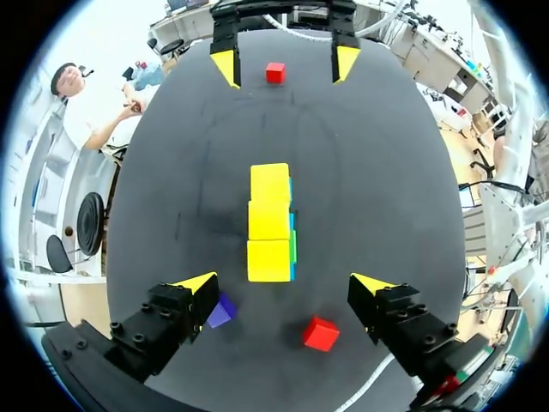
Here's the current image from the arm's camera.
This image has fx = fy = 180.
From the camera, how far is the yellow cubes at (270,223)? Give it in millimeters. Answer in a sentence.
The estimated depth of the yellow cubes at (270,223) from the camera is 135 mm.

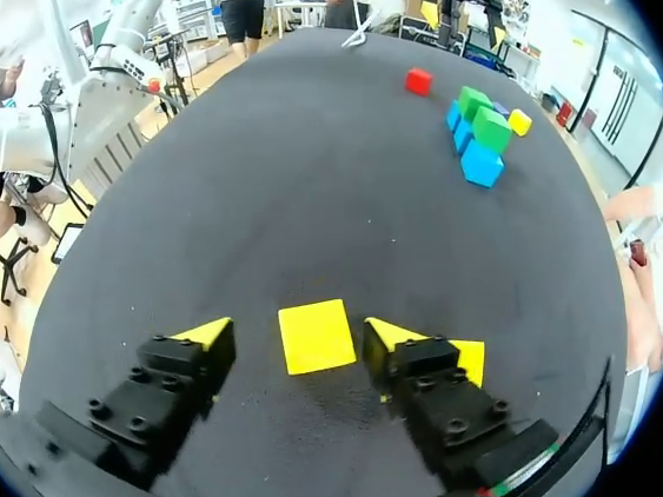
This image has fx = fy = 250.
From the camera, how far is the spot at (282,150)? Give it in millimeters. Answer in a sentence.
The estimated depth of the spot at (282,150) from the camera is 203 mm.

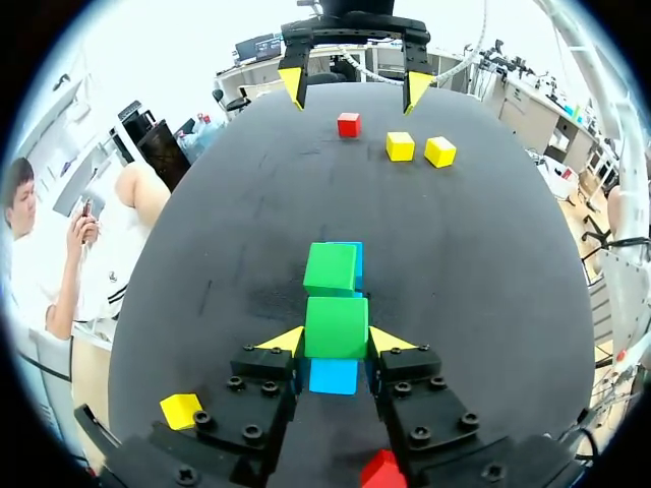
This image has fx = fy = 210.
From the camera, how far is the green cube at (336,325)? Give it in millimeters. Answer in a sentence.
The estimated depth of the green cube at (336,325) from the camera is 99 mm.

